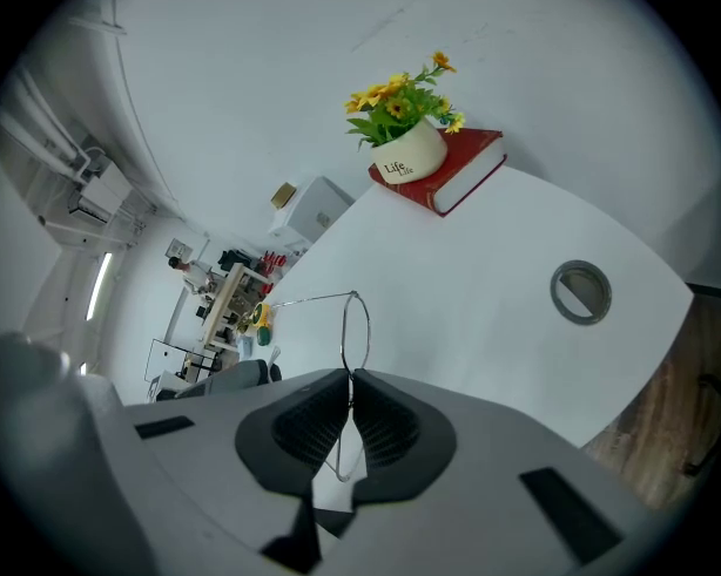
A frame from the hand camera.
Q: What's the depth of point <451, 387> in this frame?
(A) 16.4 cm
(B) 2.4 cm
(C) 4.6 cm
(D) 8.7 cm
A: (A)
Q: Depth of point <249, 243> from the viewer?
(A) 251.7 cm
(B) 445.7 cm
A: (A)
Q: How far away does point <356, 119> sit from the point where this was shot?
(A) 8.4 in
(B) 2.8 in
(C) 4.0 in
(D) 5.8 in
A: (A)
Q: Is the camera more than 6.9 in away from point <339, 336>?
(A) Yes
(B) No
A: (A)
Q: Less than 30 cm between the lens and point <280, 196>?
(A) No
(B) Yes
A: (A)
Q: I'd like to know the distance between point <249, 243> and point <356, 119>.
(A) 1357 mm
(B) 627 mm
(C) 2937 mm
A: (C)
